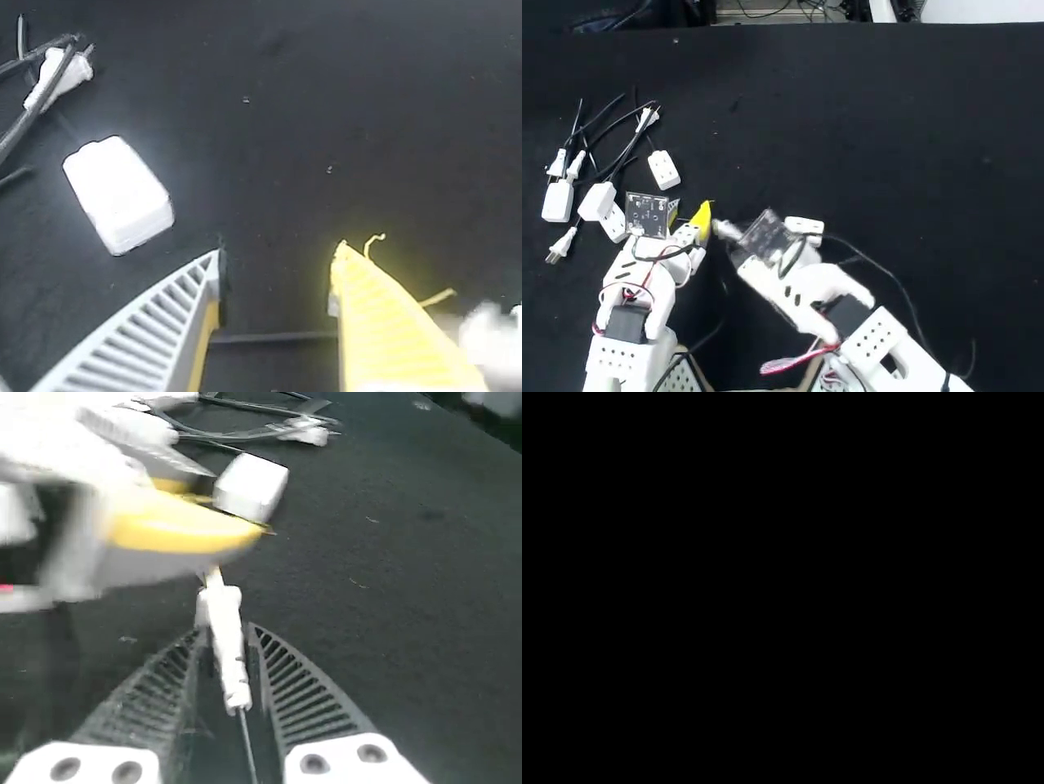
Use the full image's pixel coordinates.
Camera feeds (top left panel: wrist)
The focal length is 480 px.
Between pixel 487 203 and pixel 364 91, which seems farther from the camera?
pixel 364 91

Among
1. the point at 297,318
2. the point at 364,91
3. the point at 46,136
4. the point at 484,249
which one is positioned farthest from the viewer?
the point at 364,91

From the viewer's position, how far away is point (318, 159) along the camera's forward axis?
0.25 metres

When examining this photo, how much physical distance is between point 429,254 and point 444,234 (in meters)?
0.01

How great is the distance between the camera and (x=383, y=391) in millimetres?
77

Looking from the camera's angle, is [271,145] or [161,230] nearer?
[161,230]

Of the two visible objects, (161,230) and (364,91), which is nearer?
(161,230)

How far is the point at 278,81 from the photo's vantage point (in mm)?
280

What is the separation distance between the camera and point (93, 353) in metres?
0.09

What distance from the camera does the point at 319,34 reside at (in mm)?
309

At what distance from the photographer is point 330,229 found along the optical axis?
22.3 centimetres

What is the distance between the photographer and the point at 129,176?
0.21m

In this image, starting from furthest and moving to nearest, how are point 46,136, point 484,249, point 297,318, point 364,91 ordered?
1. point 364,91
2. point 46,136
3. point 484,249
4. point 297,318

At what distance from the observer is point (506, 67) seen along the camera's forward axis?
300 mm

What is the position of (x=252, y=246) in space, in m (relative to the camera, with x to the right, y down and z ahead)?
(-0.004, 0.023, 0.216)

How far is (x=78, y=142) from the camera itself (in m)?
0.24

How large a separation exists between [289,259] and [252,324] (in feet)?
0.11

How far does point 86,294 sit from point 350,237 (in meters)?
0.12

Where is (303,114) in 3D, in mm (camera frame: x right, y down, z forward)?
(24, -45, 265)

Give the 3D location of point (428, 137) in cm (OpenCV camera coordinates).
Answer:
(9.2, -3.2, 26.1)

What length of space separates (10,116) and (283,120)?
5.66 inches

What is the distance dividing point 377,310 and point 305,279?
11.5 centimetres
